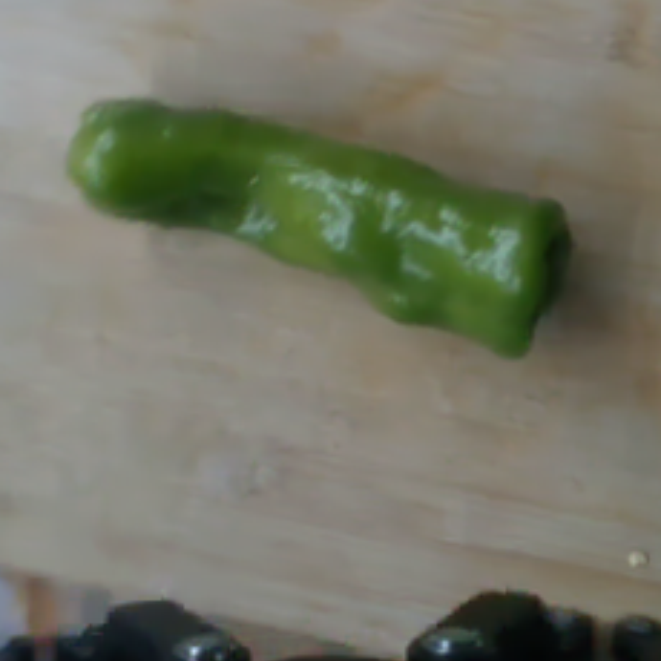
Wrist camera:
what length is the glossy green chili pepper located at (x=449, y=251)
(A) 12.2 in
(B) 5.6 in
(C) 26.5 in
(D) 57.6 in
B
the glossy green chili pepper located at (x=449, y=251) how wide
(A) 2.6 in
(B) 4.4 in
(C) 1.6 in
C
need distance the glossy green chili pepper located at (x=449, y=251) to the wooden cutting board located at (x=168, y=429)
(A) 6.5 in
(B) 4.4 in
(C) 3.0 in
B
